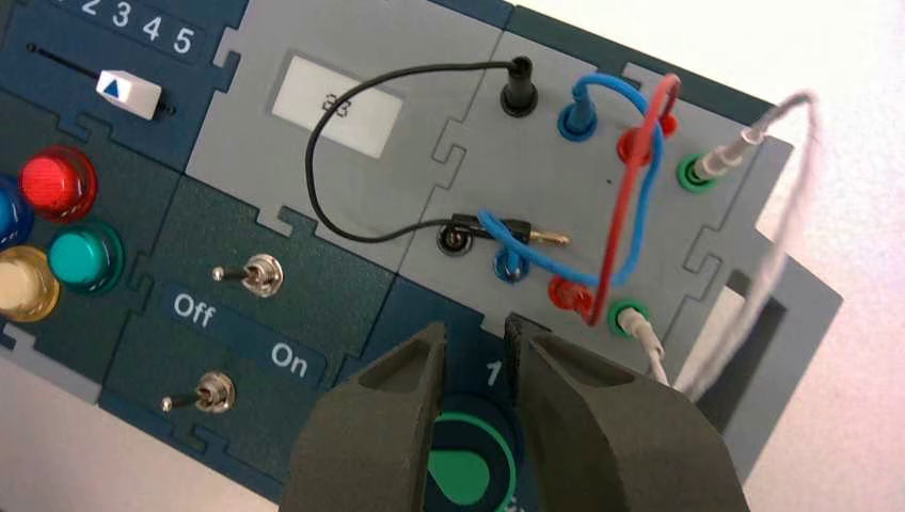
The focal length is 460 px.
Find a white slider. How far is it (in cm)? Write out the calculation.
Pixel: (128, 91)
Edges: (121, 108), (135, 75)
Size in pixels = √((135 - 121)² + (108 - 75)²) = 36 px
True size ≈ 1.4 cm
Distance = focal length × true size / size in pixels = 460 × 1.4 / 36 = 17.9 cm
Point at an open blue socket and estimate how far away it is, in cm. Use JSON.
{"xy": [510, 268], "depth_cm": 16.8}
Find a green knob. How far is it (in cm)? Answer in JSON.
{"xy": [459, 470], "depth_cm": 15.4}
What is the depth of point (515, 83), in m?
0.148
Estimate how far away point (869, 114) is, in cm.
16.9
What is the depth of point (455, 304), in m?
0.174
